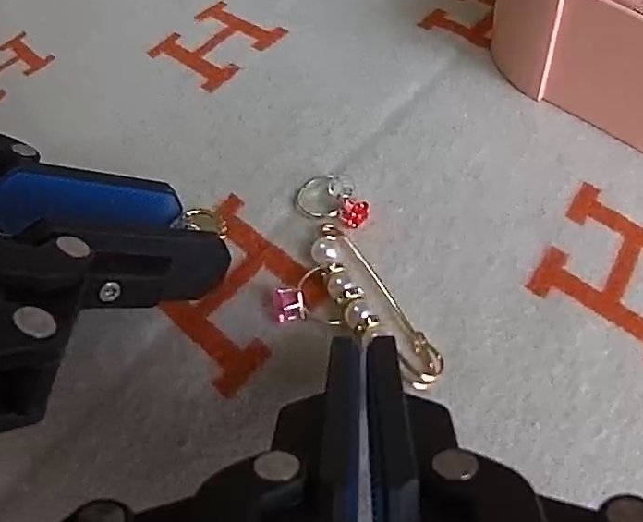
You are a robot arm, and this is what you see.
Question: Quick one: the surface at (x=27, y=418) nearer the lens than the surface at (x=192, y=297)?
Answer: Yep

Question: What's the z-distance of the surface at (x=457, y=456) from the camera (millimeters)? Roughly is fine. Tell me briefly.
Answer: About 81 mm.

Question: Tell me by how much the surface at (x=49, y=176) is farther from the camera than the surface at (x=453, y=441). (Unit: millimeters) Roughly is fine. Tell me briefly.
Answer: By about 38 mm.

